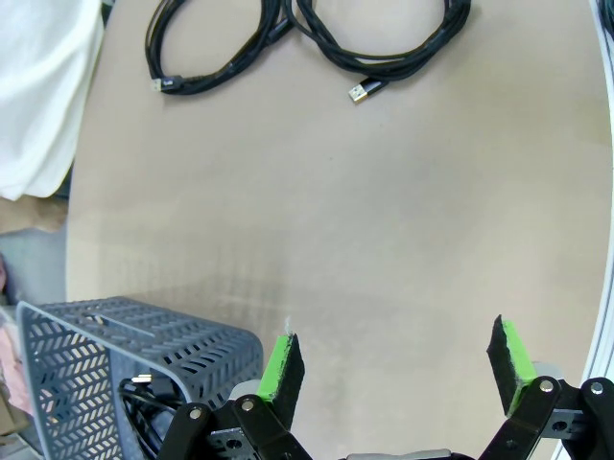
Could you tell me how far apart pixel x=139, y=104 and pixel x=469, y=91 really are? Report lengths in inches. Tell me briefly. The direct distance between pixel x=139, y=104 and pixel x=469, y=91 works out to 13.4 inches.
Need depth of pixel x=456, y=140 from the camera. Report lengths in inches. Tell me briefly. From the lens, pixel x=456, y=140 is about 10.1 inches away.
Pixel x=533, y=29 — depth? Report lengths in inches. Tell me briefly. From the viewpoint of this photo, pixel x=533, y=29 is 9.0 inches away.
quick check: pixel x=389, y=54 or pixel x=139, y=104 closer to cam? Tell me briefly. Looking at pixel x=389, y=54 and pixel x=139, y=104, the camera sits closer to pixel x=389, y=54.
